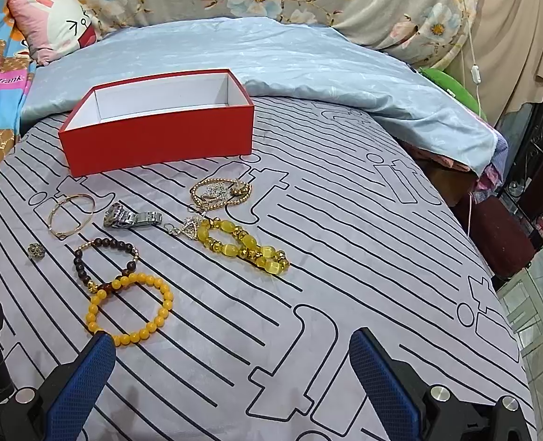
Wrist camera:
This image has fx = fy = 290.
Hey, which is nearer the camera, pixel column 453, row 199 or pixel column 212, row 366?
Answer: pixel column 212, row 366
Is pixel column 335, row 372 nearer the camera than pixel column 372, row 193, or is it the reverse?
Answer: pixel column 335, row 372
Can you tell how far pixel column 37, row 358 is from the camera?
Answer: 14.6 cm
how far away is pixel column 219, row 103 from the camera in this shot
Answer: 45.0 cm
